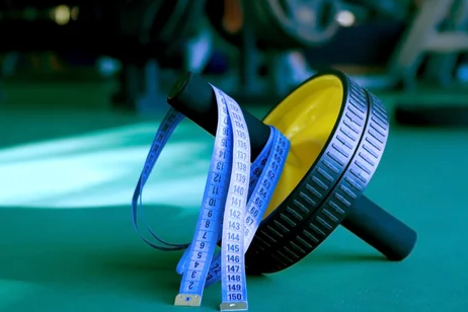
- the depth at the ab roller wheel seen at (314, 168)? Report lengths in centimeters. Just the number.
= 103.7
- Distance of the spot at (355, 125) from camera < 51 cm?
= No
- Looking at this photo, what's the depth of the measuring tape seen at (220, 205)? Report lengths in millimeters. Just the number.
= 1033
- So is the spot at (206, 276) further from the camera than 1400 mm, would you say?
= No
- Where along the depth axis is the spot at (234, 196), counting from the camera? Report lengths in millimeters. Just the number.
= 1020
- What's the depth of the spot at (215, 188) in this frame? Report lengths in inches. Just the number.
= 40.6
